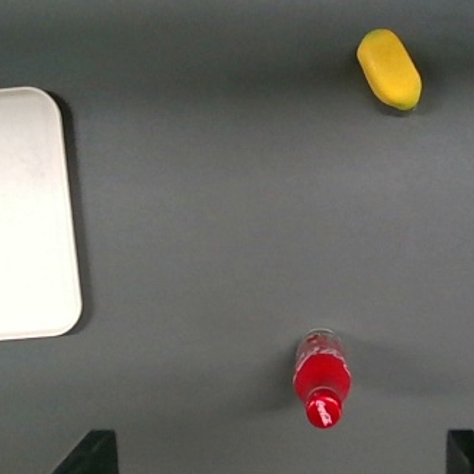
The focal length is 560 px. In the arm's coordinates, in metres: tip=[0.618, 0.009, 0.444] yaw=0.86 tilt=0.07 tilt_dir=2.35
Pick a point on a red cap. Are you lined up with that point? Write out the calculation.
Red cap: at (325, 408)
Where the gripper would land: (302, 275)
Offset right in the picture: about 0.018 m
Offset up in the picture: about -0.084 m
Picture right, in the arm's axes = (cos(yaw), sin(yaw)) = (cos(0.86), sin(0.86)) = (0.652, 0.758)
Picture up, in the arm's axes = (-sin(yaw), cos(yaw)) = (-0.758, 0.652)
Move = offset right * picture right + offset up * picture up = 0.018 * (0.652, 0.758) + (-0.084) * (-0.758, 0.652) = (0.075, -0.041) m
New position = tip + move = (0.618, 0.009) + (0.075, -0.041) = (0.693, -0.032) m
Distance to move = sqrt(0.075^2 + (-0.041)^2) = 0.085 m
Lined up (within 0.02 m)? 0.085 >= 0.02, so no
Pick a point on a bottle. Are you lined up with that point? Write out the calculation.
Bottle: at (322, 379)
Where the gripper would land: (302, 275)
Offset right in the picture: about 0.017 m
Offset up in the picture: about -0.071 m
Picture right, in the arm's axes = (cos(yaw), sin(yaw)) = (cos(0.86), sin(0.86)) = (0.652, 0.758)
Picture up, in the arm's axes = (-sin(yaw), cos(yaw)) = (-0.758, 0.652)
Move = offset right * picture right + offset up * picture up = 0.017 * (0.652, 0.758) + (-0.071) * (-0.758, 0.652) = (0.065, -0.033) m
New position = tip + move = (0.618, 0.009) + (0.065, -0.033) = (0.683, -0.024) m
Distance to move = sqrt(0.065^2 + (-0.033)^2) = 0.073 m
Lined up (within 0.02 m)? 0.073 >= 0.02, so no
